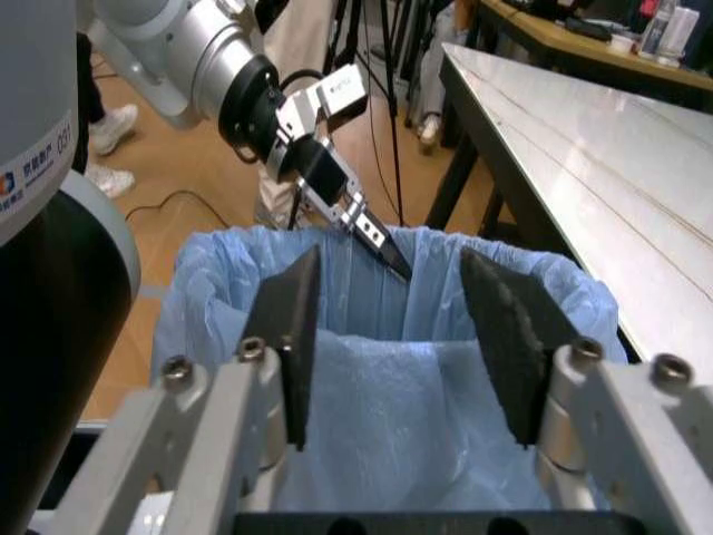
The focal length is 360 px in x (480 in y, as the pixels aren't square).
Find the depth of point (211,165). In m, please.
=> about 1.80 m
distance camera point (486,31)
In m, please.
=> about 1.86 m
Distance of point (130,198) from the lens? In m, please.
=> about 1.53 m
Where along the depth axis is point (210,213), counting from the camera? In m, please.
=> about 1.57 m
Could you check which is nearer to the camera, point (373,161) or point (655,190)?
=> point (655,190)
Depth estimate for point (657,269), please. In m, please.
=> about 0.29 m
